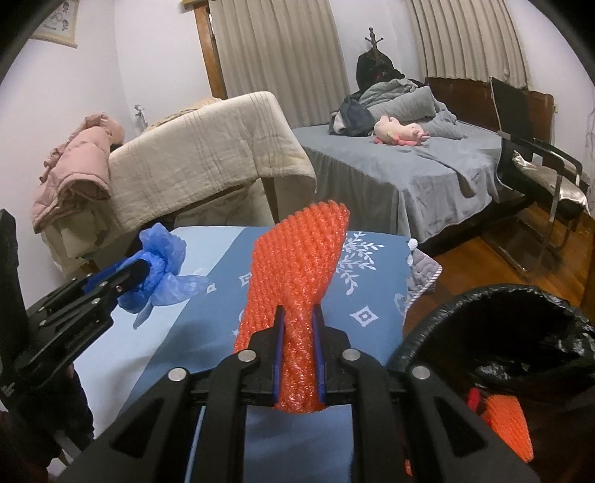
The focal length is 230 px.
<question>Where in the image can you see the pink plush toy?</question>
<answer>(400, 134)</answer>
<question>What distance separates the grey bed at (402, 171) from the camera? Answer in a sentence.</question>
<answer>From the lens, the grey bed at (402, 171) is about 734 mm away.</answer>
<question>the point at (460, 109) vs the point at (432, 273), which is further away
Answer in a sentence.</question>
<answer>In this photo, of the point at (460, 109) and the point at (432, 273), the more distant one is the point at (460, 109).</answer>
